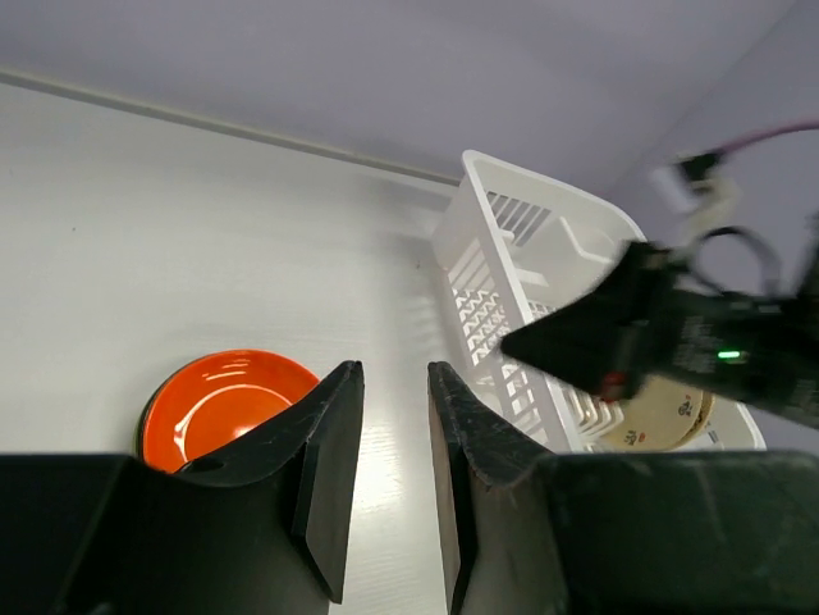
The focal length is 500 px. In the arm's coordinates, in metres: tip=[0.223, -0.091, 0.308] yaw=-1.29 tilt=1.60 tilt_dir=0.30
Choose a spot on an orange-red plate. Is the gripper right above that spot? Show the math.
Orange-red plate: pixel (228, 391)
Going straight down, the gripper lands at: (212, 584)
Error right in the image ≈ -0.026 m, after correcting for the viewing angle (in raw pixels, the point is right of the landing spot)
Error up in the image ≈ 0.140 m
Image right, in the arm's axes = (cos(yaw), sin(yaw)) = (cos(-1.29), sin(-1.29)) = (0.277, -0.961)
Image up, in the arm's axes = (-sin(yaw), cos(yaw)) = (0.961, 0.277)
Move = error right * image right + error up * image up = -0.026 * (0.277, -0.961) + 0.140 * (0.961, 0.277) = (0.127, 0.064) m
Goal = tip + move = (0.223, -0.091) + (0.127, 0.064) = (0.350, -0.027) m
Distance to move = sqrt(0.127^2 + 0.064^2) = 0.142 m
Lined up (within 0.02 m)? 0.142 >= 0.02, so no
